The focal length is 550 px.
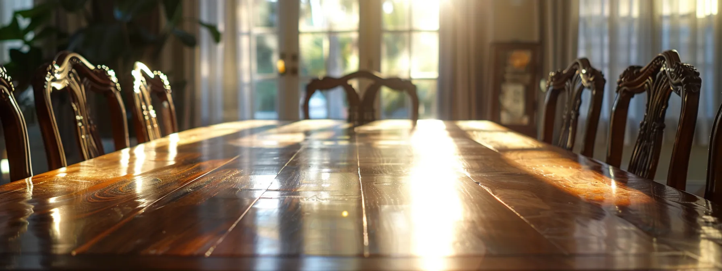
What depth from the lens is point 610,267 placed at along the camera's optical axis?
0.44 meters

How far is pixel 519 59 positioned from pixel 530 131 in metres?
0.52

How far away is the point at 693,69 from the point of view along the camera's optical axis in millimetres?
1033

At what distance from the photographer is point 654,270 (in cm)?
43

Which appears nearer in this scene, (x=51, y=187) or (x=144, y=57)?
(x=51, y=187)

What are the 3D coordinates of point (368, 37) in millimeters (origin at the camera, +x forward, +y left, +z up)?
(4348, -62, 769)

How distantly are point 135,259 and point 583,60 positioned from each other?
150cm

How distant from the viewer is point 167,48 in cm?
440

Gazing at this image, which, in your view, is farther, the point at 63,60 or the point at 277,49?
the point at 277,49

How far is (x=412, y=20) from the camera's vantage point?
14.1ft

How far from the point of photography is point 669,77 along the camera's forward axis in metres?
1.10

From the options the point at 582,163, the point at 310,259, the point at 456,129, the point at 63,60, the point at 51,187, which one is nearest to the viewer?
the point at 310,259

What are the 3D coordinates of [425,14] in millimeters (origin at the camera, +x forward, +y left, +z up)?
(4293, -501, 934)

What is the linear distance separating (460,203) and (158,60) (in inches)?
165

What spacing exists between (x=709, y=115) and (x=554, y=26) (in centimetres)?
128

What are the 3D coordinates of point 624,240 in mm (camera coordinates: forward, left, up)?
(503, -239, -96)

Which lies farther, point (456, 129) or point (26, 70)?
point (26, 70)

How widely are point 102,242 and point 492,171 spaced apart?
636 mm

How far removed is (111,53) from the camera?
3.62 metres

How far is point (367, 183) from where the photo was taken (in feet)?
2.69

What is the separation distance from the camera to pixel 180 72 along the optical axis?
4.48 meters

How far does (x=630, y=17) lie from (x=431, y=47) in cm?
146

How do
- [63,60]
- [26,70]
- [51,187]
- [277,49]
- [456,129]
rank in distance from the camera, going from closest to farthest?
[51,187] < [63,60] < [456,129] < [26,70] < [277,49]
